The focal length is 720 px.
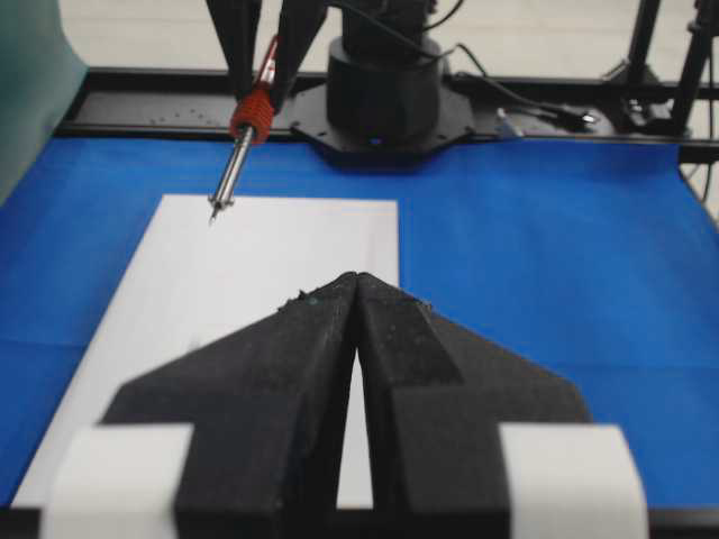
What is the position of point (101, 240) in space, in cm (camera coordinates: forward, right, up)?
(61.7, -21.2, 2.1)

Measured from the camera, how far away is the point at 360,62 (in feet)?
2.321

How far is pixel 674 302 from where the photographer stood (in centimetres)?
56.1

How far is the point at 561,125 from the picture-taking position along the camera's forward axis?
31.51 inches

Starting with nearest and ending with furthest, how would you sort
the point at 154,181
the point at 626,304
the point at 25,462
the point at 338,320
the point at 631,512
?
the point at 631,512 → the point at 338,320 → the point at 25,462 → the point at 626,304 → the point at 154,181

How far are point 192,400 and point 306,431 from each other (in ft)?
0.036

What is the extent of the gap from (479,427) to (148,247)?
1.847ft

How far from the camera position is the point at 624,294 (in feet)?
1.861

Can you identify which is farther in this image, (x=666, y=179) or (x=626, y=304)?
(x=666, y=179)

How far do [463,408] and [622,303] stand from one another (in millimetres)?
538

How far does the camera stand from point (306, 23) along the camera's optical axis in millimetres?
362

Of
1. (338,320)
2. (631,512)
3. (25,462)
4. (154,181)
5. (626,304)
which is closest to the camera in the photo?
(631,512)

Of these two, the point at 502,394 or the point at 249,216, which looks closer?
the point at 502,394

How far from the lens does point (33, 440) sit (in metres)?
0.435

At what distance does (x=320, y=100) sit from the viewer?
32.24 inches

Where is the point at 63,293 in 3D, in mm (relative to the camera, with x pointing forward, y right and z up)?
(557, -221, -23)

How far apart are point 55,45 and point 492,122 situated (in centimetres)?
50.0

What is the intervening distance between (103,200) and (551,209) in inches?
16.53

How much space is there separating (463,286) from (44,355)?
31.6 centimetres

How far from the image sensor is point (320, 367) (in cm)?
7.9

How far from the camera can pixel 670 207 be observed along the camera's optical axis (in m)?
0.676

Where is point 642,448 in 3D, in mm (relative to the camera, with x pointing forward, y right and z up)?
(442, 183, -114)

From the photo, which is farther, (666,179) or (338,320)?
(666,179)
